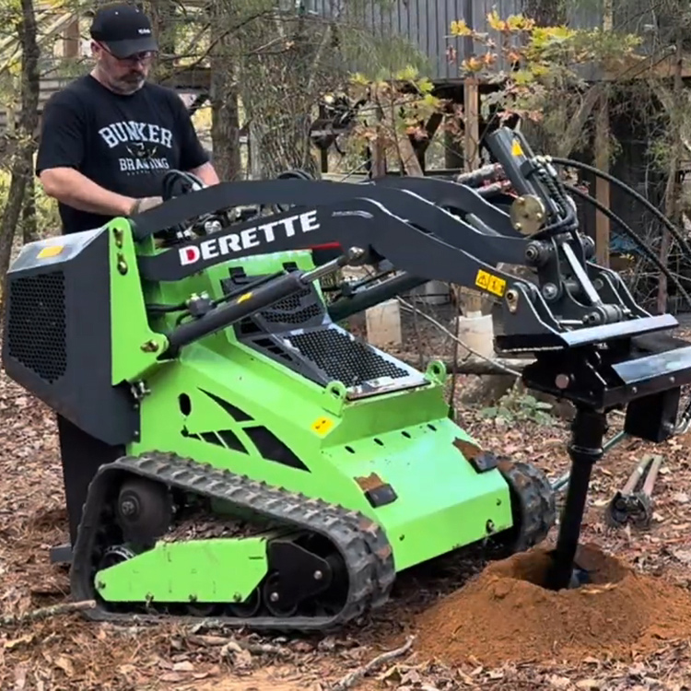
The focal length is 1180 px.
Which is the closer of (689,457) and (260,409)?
(260,409)

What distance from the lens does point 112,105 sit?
4828 mm

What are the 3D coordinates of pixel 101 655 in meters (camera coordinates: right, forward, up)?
(-0.80, 3.87, -1.02)

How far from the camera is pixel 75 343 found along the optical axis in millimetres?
4312

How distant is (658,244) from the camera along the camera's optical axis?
11523 mm

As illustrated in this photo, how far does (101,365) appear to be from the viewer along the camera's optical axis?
4285 millimetres

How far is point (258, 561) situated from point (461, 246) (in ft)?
3.98

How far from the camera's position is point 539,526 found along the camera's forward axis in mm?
4465

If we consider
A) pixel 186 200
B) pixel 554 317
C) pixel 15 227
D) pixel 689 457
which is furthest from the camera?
pixel 15 227

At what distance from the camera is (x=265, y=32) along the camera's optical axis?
828cm

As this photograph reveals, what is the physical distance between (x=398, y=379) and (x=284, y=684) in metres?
1.23

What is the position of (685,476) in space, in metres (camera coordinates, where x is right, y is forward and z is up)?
(1.78, 6.17, -0.69)

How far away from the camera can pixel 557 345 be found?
3.33m

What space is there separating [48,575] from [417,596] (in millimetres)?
1502

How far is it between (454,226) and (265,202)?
69 centimetres

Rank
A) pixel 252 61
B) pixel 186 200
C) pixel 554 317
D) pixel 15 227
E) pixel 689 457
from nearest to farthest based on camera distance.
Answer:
pixel 554 317 < pixel 186 200 < pixel 689 457 < pixel 252 61 < pixel 15 227

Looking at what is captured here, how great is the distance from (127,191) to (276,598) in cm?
186

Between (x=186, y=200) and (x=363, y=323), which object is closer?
(x=186, y=200)

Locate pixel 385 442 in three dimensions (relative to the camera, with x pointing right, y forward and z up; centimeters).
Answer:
(14, 413, -34)

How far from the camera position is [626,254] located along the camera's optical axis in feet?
38.0

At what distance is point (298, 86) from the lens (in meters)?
8.39

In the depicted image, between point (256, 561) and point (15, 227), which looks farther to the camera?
point (15, 227)

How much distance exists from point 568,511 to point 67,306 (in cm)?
193
